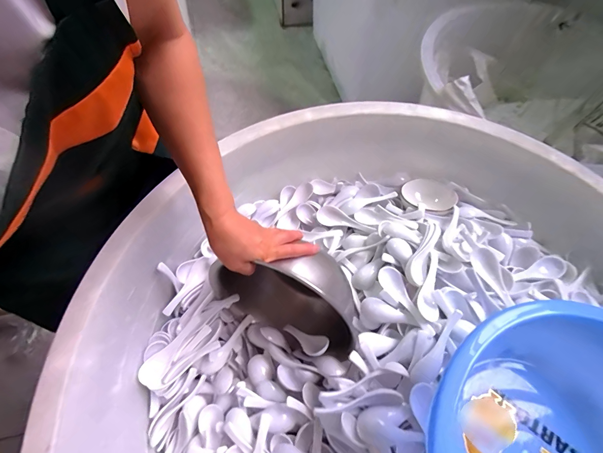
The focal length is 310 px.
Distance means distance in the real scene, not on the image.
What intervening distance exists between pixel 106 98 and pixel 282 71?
186.0 cm

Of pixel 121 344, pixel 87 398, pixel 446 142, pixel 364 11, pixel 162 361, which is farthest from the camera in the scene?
pixel 364 11

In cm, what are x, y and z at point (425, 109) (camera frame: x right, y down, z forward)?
(23.5, -22.1, 58.0)

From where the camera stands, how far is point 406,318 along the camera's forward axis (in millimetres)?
461

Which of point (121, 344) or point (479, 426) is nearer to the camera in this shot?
point (479, 426)

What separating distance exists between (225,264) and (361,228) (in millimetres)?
302

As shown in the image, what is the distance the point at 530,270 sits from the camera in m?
0.509

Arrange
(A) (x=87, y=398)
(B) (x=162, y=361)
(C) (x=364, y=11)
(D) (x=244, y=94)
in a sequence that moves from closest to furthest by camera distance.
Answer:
(A) (x=87, y=398) < (B) (x=162, y=361) < (C) (x=364, y=11) < (D) (x=244, y=94)

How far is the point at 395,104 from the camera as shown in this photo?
1.868ft

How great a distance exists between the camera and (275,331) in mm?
531

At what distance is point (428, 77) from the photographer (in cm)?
90.6

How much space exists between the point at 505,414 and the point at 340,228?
1.210 feet

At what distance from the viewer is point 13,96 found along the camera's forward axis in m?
0.194

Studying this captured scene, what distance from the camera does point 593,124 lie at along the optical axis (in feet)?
3.095

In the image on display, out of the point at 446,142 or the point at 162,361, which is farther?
the point at 446,142

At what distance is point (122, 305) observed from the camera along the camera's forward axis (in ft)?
1.411

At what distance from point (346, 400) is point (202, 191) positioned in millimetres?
332

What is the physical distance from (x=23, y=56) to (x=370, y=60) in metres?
1.593

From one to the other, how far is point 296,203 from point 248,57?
1.862 meters

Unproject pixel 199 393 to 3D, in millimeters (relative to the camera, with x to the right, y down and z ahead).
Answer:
(-166, 272, 499)

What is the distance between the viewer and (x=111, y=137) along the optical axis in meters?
0.426

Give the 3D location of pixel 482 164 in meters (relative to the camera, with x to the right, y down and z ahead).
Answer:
(0.349, -0.119, 0.590)

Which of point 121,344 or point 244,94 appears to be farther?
point 244,94
